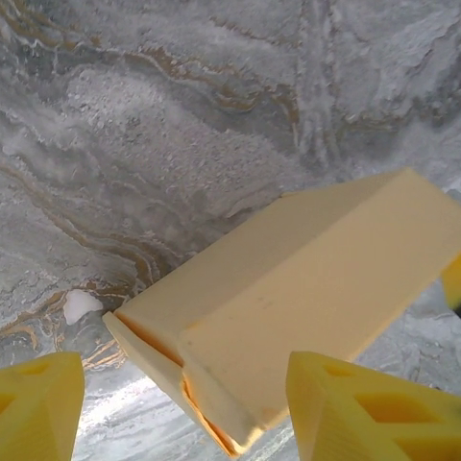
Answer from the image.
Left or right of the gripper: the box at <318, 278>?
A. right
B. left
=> A
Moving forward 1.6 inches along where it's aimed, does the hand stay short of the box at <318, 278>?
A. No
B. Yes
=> B
